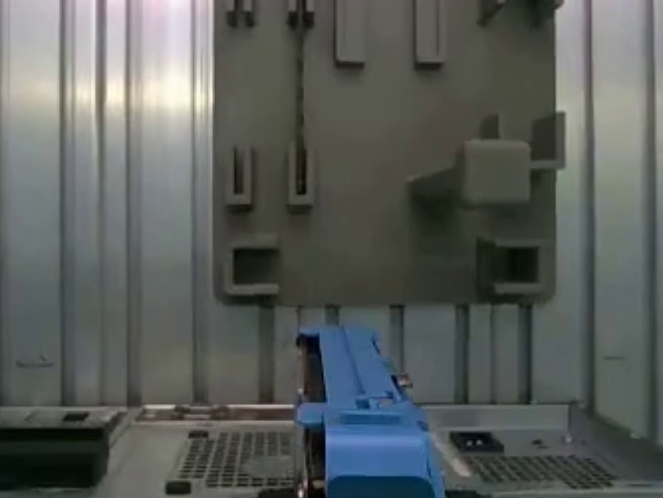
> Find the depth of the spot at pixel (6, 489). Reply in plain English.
As far as I can tell, the spot at pixel (6, 489) is 31.2 cm from the camera.
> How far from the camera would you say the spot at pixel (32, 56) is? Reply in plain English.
From the viewpoint of this photo, the spot at pixel (32, 56) is 46.8 cm away.
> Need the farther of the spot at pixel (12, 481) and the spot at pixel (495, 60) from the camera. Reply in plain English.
When the spot at pixel (12, 481) and the spot at pixel (495, 60) are compared by camera distance, the farther is the spot at pixel (495, 60).
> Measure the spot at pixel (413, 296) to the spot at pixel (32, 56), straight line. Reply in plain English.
The distance from the spot at pixel (413, 296) to the spot at pixel (32, 56) is 27.3 cm.
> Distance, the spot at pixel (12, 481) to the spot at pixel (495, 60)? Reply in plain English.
A straight line from the spot at pixel (12, 481) to the spot at pixel (495, 60) would be 34.8 cm long.
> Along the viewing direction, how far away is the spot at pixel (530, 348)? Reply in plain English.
The distance between the lens and the spot at pixel (530, 348) is 49.3 cm.
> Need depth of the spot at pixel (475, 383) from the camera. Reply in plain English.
From the lens, the spot at pixel (475, 383) is about 49.1 cm away.
